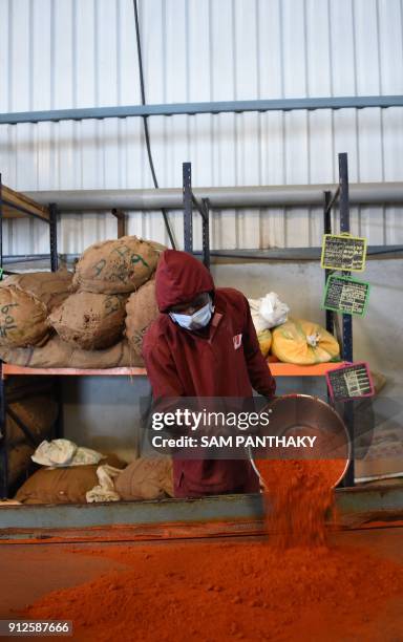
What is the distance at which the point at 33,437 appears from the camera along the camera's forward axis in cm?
294

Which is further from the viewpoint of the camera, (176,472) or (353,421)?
(353,421)

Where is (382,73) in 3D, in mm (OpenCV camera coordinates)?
(1269, -1732, 3186)

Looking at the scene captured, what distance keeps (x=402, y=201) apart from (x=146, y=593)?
2.92 metres

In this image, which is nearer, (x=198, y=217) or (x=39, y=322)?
(x=39, y=322)

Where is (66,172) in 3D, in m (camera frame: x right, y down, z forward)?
(-1.00, -1.11, 3.38)

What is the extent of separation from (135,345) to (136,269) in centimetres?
40

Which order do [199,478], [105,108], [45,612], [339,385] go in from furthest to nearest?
1. [105,108]
2. [339,385]
3. [199,478]
4. [45,612]

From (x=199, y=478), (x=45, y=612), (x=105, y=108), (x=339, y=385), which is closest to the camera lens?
(x=45, y=612)

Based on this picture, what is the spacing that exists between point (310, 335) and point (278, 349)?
0.67 feet

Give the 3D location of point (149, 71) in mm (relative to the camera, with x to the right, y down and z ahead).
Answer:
(-373, -1788, 3262)

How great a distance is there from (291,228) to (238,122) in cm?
84

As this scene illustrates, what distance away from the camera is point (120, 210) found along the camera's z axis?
3.21 metres

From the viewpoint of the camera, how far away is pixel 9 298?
8.03ft

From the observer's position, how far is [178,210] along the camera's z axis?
10.7 ft

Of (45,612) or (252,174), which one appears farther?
(252,174)

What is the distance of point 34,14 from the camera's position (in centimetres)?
336

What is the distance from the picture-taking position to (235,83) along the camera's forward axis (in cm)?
323

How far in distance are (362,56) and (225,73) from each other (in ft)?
3.17

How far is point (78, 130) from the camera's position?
3.35 meters

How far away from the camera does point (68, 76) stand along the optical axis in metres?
3.34

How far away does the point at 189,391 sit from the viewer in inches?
69.3

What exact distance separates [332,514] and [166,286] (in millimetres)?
891
